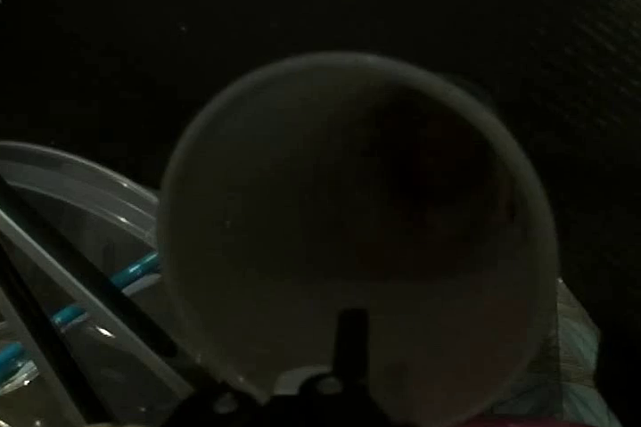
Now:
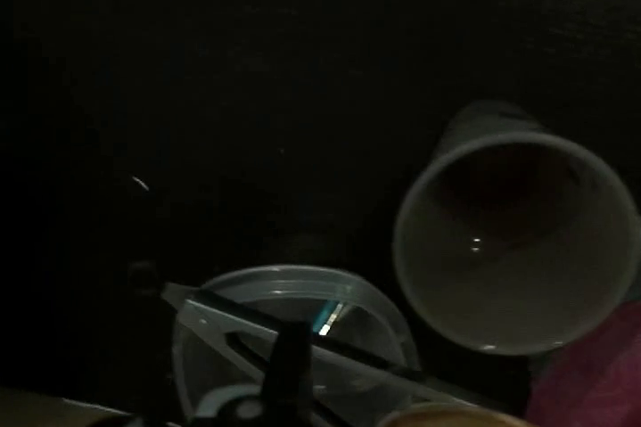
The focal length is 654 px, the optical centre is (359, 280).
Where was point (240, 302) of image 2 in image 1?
[16, 187]
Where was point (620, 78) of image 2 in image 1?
[634, 123]
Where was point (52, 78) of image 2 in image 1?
out of view
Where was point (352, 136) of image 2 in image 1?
[277, 49]
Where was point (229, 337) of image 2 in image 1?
out of view
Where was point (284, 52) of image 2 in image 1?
out of view
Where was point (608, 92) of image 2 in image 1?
[612, 135]
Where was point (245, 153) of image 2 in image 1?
[137, 11]
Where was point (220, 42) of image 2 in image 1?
out of view
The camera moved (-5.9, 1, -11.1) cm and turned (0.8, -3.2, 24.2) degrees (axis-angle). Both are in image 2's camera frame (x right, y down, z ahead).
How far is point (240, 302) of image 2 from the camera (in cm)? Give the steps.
Match in image 1: (16, 187)
Lens distortion: small
Without the rotation = (16, 187) rotated by (-0.8, 3.2, -24.2) degrees = (55, 335)
Disparity in x = 55 - 240 = -185 px
Pixels from centre = 55 - 359 = -304 px
Depth = (focal length × move right - pixels from centre × move ahead) / disparity = (654 × (-5.9) - (-304) × (-11.1)) / (-185) = (-3858.6 - 3374.4) / (-185) = -7233 / (-185) = 39.1 cm
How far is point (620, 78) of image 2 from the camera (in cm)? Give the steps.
Match in image 1: (634, 123)
Lens distortion: small
Without the rotation = (634, 123) rotated by (-0.8, 3.2, -24.2) degrees = (586, 21)
Disparity in y = 21 - 78 = -57 px
Pixels from centre = 21 - 280 = -259 px
Depth = (focal length × move down - pixels from centre × move ahead) / disparity = (654 × 1 - (-259) × (-11.1)) / (-57) = (654 - 2874.9) / (-57) = -2220.9 / (-57) = 39.0 cm
